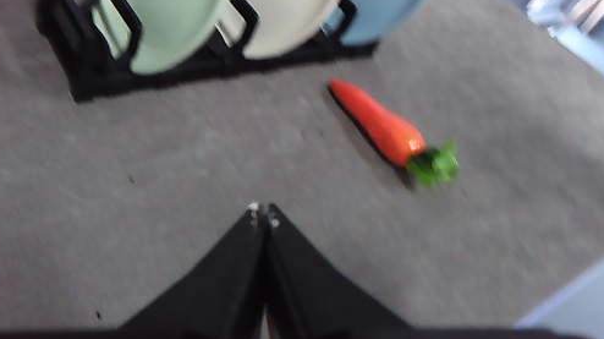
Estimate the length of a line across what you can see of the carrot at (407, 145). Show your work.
Real size: about 14.3 cm
Edges: (342, 107), (457, 174)
Apparent size = sqrt((457 - 342)^2 + (174 - 107)^2) = 133 px
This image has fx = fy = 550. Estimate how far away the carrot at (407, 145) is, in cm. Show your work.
Distance = focal length * real size / apparent size = 550 * 14.3 / 133 = 59.1 cm
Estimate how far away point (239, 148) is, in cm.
52.6
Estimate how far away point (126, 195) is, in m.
0.447
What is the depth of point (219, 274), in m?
0.095
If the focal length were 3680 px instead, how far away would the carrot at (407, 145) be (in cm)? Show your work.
Distance = focal length * real size / apparent size = 3680 * 14.3 / 133 = 395.7 cm
